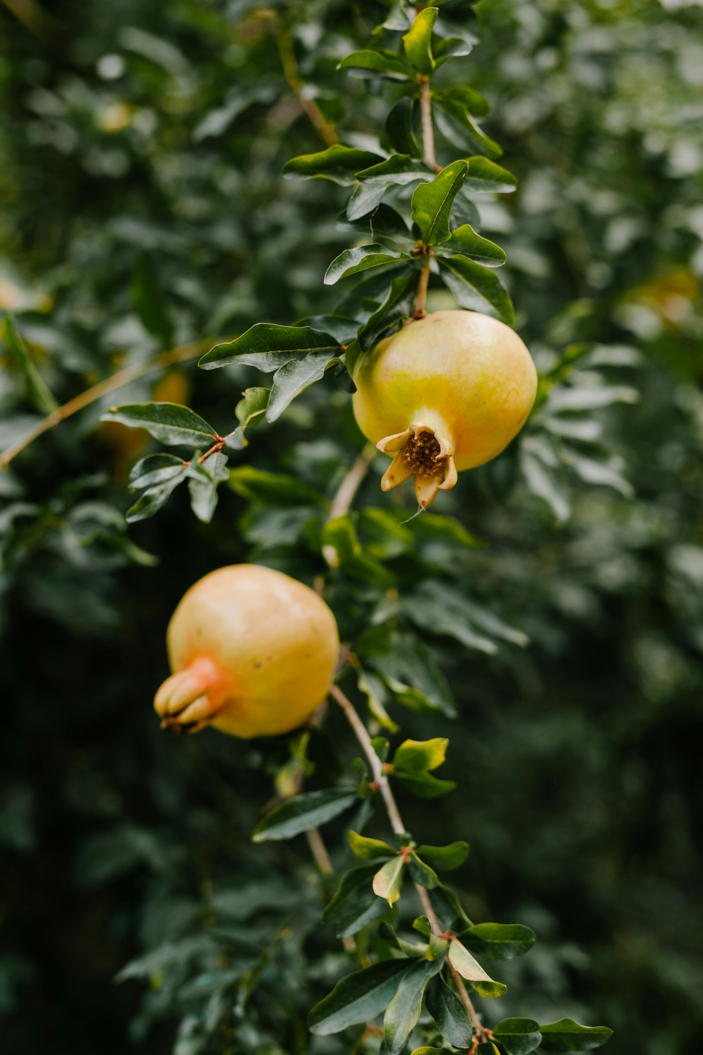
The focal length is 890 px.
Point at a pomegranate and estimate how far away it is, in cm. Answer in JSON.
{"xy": [444, 398], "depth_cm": 34.1}
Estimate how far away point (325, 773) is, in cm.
49.0
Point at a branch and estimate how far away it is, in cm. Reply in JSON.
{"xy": [400, 830], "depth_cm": 39.3}
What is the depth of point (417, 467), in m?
0.37
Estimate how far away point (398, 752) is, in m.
0.41
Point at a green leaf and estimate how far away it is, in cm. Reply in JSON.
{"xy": [270, 347], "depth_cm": 35.6}
